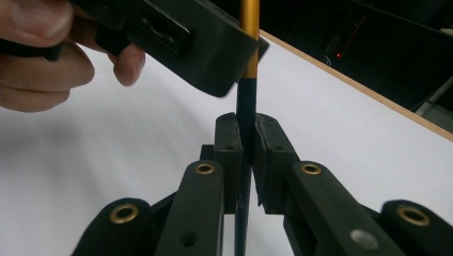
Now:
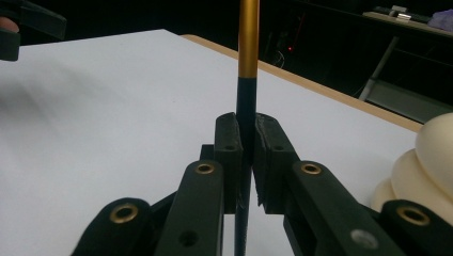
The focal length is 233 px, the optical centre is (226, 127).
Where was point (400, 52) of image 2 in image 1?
out of view
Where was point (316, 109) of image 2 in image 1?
[410, 138]
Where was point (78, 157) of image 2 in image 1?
[169, 155]
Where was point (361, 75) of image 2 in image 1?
[415, 95]
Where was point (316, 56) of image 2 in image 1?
[368, 67]
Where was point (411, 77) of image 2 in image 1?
out of view
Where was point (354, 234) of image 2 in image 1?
on the gripper
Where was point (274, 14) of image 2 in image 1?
[332, 16]
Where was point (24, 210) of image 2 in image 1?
hidden
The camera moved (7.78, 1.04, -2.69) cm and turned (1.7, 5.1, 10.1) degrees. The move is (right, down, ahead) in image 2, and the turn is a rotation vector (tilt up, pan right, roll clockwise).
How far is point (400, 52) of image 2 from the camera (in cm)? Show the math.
Match in image 1: out of view, so can't triangulate
Depth: about 132.2 cm
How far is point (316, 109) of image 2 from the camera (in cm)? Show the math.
Match in image 1: (410, 138)
Lens distortion: small
With the camera's turn undone = (410, 138) rotated by (-1.7, -5.1, -10.1) degrees = (378, 115)
Shift in x = 378 - 316 = 62 px
Pixels from centre = 378 - 226 = 152 px
Depth = (focal length * move right - pixels from centre * move ahead) / shift = (233 * 7.78 - 152 * (-2.69)) / 62 = (1812.74 - (-408.88)) / 62 = 2221.62 / 62 = 35.8 cm
